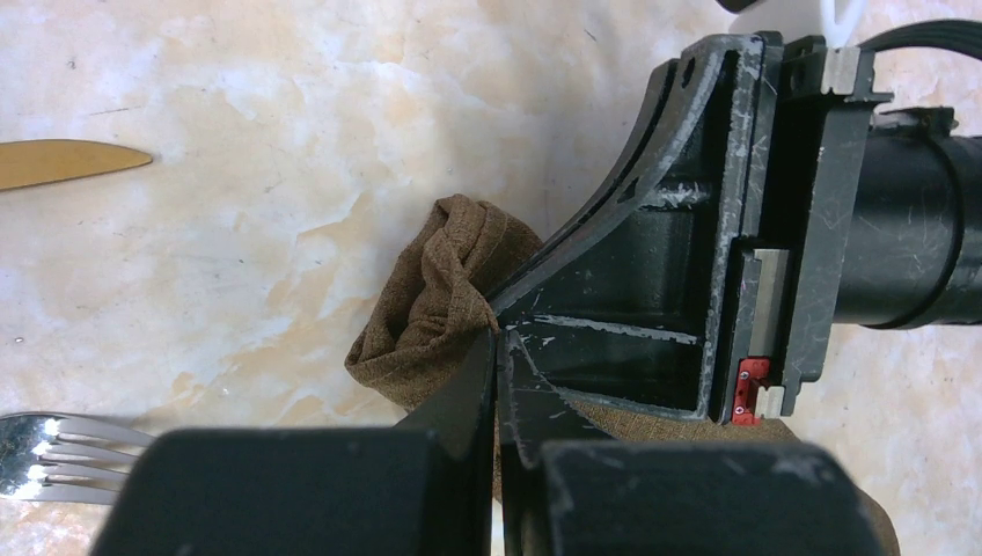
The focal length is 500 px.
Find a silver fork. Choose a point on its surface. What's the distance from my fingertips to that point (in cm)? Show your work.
Where the fingertips would meet: pixel (499, 343), depth ≈ 14.9 cm
Silver fork: pixel (42, 456), depth ≈ 13.8 cm
Ahead = object depth − fingertip depth = 13.8 − 14.9 = -1.1 cm
Right of the fingertips ≈ -12.7 cm
Down from the fingertips ≈ 3.0 cm
Distance = √(ahead² + right² + down²) = √((-1.1)² + (-12.7)² + 3.0²) = 13.1 cm
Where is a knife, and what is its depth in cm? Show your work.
Pixel: (42, 161)
Edges: (70, 140), (77, 178)
Size in pixels = √((77 − 70)² + (178 − 140)²) = 39 px
True size ≈ 1.1 cm
Distance from the camera = focal length × true size ÷ size in pixels = 500 × 1.1 ÷ 39 = 14.1 cm
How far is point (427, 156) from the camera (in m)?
0.183
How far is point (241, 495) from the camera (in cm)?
3.1
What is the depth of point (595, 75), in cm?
21.1
